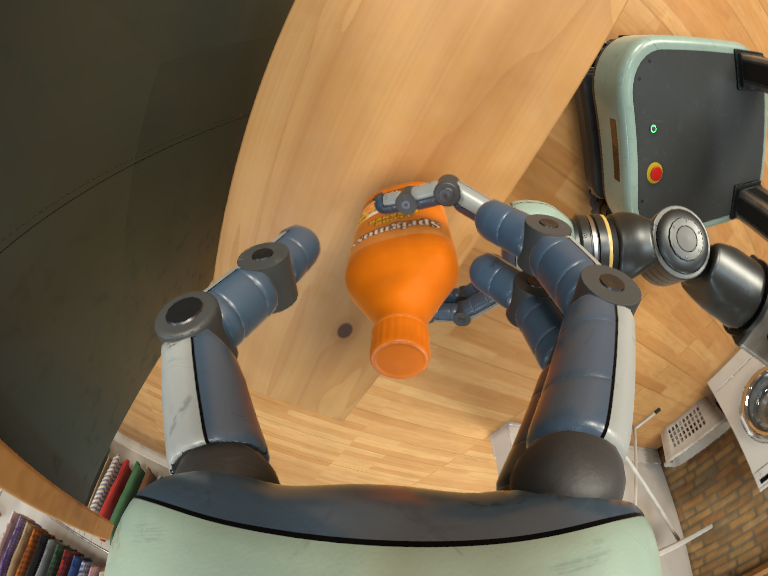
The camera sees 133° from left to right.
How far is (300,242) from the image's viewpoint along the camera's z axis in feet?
0.383

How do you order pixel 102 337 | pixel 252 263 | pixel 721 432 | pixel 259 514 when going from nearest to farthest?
1. pixel 259 514
2. pixel 252 263
3. pixel 102 337
4. pixel 721 432

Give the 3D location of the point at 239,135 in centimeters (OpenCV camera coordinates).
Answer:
(-29.2, -30.8, 57.8)

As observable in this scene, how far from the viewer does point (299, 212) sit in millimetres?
422

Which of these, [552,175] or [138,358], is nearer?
[138,358]

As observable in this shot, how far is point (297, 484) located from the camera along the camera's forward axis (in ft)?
7.224

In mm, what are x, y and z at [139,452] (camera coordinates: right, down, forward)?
(-2220, 1493, 2176)

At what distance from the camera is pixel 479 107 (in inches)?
13.01

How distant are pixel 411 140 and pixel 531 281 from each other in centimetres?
30.4

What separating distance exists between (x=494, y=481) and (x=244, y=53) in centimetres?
259.0

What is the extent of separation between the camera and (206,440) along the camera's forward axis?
0.163 ft

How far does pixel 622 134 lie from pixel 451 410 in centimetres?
129.9

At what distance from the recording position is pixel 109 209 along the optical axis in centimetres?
27.8

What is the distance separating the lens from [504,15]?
0.856 feet

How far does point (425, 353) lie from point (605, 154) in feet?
2.283

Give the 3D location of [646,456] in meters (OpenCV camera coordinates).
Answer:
(2.036, 1.307, 1.767)

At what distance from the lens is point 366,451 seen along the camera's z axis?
5.689 ft

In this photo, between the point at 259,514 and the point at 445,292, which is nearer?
the point at 259,514

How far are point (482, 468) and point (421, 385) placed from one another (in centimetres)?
103.7

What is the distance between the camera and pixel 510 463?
6.2cm

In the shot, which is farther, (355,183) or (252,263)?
(355,183)

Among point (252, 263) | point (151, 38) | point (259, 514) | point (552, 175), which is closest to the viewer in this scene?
point (259, 514)

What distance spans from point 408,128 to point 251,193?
220 millimetres
